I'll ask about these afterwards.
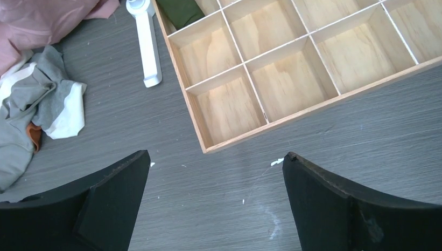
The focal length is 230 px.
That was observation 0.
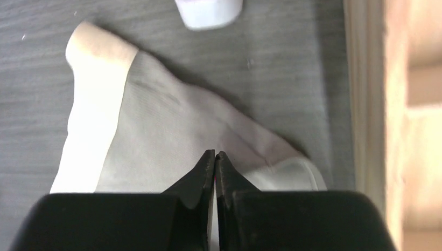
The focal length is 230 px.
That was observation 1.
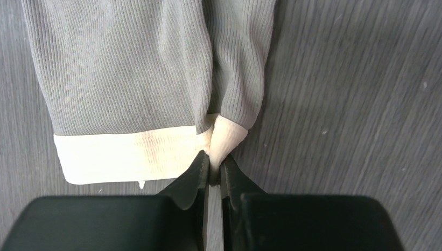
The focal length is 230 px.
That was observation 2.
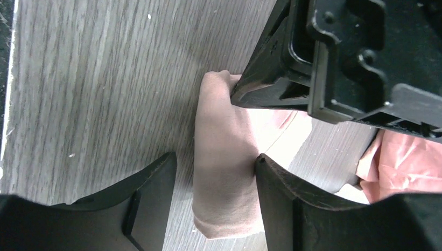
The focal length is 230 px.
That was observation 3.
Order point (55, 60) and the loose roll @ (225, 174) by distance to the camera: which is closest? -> point (55, 60)
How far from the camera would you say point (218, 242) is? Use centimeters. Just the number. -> 23.6
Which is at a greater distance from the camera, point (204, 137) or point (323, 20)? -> point (204, 137)
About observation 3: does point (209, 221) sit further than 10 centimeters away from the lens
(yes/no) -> yes
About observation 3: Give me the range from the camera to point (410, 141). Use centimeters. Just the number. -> 38.8
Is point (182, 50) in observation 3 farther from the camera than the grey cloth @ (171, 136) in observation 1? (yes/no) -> no
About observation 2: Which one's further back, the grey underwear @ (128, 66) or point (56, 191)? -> point (56, 191)
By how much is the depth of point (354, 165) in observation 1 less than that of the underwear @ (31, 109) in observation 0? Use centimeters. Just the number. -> 32.3
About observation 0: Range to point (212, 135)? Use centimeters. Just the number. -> 41.9
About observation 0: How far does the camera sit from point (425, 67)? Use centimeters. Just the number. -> 33.1
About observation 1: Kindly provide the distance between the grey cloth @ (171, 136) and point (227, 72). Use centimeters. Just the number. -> 6.0
